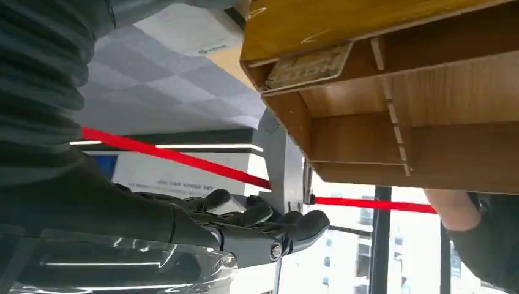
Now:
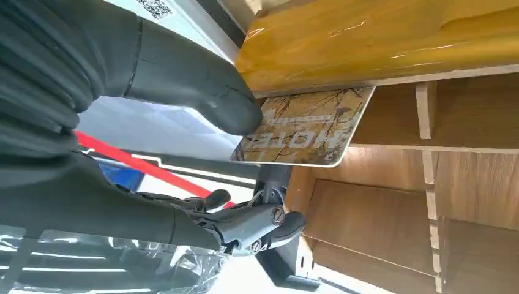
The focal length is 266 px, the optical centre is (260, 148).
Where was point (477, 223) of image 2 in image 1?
[428, 127]
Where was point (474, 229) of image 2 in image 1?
[427, 132]
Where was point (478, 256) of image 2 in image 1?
[430, 149]
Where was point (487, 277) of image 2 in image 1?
[436, 161]
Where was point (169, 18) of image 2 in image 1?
out of view
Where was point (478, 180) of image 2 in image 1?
[425, 93]
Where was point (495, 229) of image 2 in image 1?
[440, 128]
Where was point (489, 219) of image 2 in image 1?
[435, 121]
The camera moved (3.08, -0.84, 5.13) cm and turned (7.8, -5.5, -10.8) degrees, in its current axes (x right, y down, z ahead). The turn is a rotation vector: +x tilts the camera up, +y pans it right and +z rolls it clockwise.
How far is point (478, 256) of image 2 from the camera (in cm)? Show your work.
Same point in image 1: (430, 149)
Lens distortion: small
Without the rotation = (430, 149) rotated by (-7.8, 5.5, 10.8) degrees = (465, 224)
Parallax in y = 224 - 256 = -32 px
Pixels from centre = 224 - 148 = 76 px
Depth = (focal length · move down - pixels from centre · move ahead) / parallax = (266 · (-0.84) - 76 · 5.13) / (-32) = (-223.44 - 389.88) / (-32) = -613.32 / (-32) = 19.2 cm
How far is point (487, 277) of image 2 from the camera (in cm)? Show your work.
Same point in image 1: (436, 161)
Lens distortion: small
Without the rotation = (436, 161) rotated by (-7.8, 5.5, 10.8) degrees = (471, 239)
Parallax in y = 239 - 277 = -38 px
Pixels from centre = 239 - 148 = 91 px
Depth = (focal length · move down - pixels from centre · move ahead) / parallax = (266 · (-0.84) - 91 · 5.13) / (-38) = (-223.44 - 466.83) / (-38) = -690.27 / (-38) = 18.2 cm
